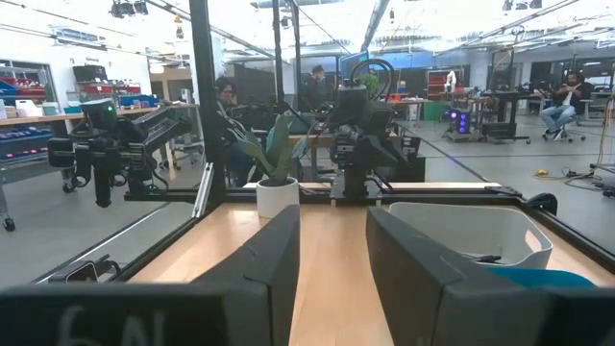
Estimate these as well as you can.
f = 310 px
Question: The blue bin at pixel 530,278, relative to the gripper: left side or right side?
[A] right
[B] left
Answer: A

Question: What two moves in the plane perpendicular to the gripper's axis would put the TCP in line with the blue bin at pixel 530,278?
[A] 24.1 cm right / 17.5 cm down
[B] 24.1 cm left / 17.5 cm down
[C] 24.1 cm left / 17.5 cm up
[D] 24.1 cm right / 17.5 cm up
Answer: A

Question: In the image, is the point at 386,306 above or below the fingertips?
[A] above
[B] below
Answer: B

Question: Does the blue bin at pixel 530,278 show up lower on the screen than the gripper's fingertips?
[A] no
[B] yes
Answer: B

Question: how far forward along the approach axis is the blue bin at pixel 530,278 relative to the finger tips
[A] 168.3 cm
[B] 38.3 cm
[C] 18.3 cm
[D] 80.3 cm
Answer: C

